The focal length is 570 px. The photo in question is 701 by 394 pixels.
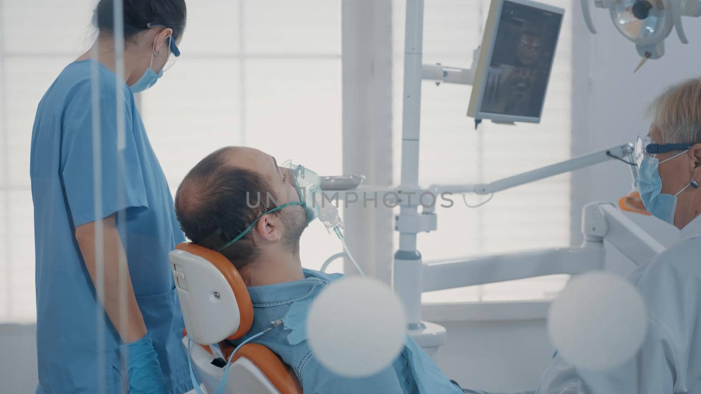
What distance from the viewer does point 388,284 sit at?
2.37m

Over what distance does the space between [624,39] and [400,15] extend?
3.10 ft

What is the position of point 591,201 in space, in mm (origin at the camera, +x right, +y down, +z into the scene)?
(1053, 19, 2490)

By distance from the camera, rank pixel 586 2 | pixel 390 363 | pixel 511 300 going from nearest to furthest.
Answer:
1. pixel 390 363
2. pixel 586 2
3. pixel 511 300

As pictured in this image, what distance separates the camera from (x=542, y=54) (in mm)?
1765

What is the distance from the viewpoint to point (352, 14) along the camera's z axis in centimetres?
216

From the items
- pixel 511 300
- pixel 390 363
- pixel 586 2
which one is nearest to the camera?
pixel 390 363

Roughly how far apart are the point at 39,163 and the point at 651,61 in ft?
7.74

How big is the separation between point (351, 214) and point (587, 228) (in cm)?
90

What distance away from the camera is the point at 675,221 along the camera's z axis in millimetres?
1238

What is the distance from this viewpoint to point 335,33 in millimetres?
1954

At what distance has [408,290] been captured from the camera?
5.32 ft

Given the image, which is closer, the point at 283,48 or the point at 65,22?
the point at 65,22

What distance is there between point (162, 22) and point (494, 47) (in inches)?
36.2

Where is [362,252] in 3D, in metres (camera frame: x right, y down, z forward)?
(0.05, 0.23, 2.33)

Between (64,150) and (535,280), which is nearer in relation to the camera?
(64,150)

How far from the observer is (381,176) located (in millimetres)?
2303

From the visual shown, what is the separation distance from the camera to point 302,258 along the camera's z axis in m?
1.64

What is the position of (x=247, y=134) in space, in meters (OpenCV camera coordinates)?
(-0.28, -0.17, 1.55)

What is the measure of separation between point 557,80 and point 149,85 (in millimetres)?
1819

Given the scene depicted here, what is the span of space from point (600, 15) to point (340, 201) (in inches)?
54.3

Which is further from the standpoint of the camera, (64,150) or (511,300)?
(511,300)

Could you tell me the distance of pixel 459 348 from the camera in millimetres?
2368
